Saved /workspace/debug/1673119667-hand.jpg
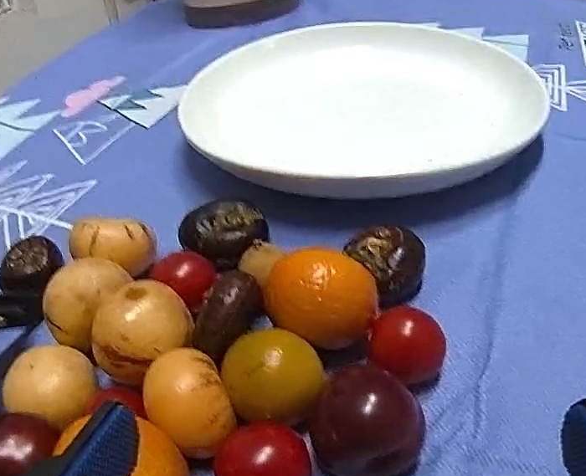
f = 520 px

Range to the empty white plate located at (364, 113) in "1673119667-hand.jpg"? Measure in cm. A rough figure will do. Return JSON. {"value_cm": 37}
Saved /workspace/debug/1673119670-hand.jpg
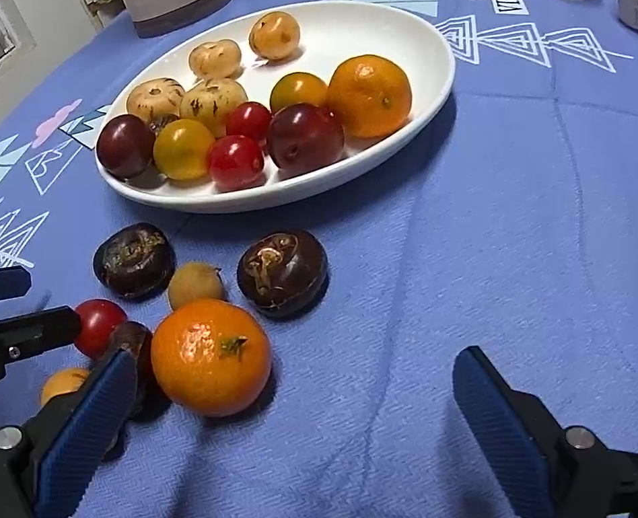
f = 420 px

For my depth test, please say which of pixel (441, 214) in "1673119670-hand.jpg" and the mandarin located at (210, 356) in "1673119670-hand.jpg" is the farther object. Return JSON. {"value": "pixel (441, 214) in \"1673119670-hand.jpg\""}
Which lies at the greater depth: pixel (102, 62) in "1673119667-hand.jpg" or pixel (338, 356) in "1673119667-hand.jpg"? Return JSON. {"value": "pixel (102, 62) in \"1673119667-hand.jpg\""}
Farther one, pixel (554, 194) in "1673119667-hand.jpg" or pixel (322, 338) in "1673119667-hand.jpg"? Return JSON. {"value": "pixel (554, 194) in \"1673119667-hand.jpg\""}
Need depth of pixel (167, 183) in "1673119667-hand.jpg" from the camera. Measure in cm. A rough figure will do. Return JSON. {"value_cm": 34}
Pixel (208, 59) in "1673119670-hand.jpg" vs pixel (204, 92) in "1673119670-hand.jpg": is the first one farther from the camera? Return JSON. {"value": true}
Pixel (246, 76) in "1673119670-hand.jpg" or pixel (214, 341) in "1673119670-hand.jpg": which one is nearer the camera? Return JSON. {"value": "pixel (214, 341) in \"1673119670-hand.jpg\""}
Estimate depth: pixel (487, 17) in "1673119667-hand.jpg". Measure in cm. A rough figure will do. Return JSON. {"value_cm": 55}
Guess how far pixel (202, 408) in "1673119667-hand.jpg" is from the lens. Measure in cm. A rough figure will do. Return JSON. {"value_cm": 17}
